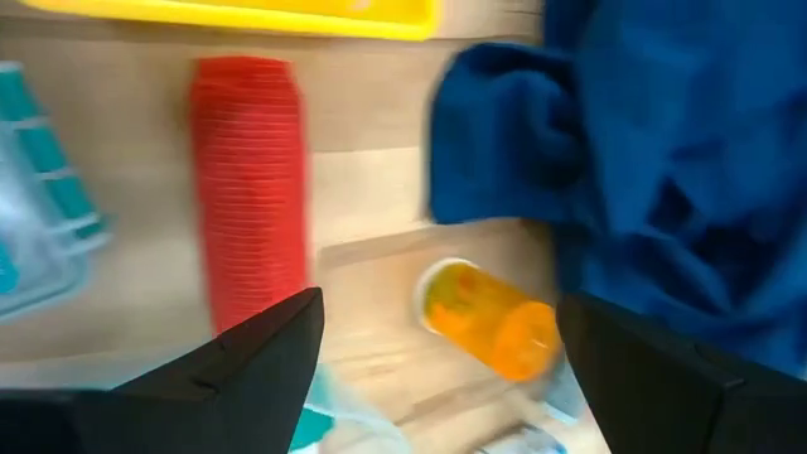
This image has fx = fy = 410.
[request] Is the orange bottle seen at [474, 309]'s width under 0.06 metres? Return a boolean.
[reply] True
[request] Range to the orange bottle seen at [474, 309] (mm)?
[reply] 197 millimetres
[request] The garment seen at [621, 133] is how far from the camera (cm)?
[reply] 18.9 centimetres
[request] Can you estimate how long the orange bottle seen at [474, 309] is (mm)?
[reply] 80 millimetres
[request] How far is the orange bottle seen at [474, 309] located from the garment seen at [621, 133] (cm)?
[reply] 10.7 centimetres
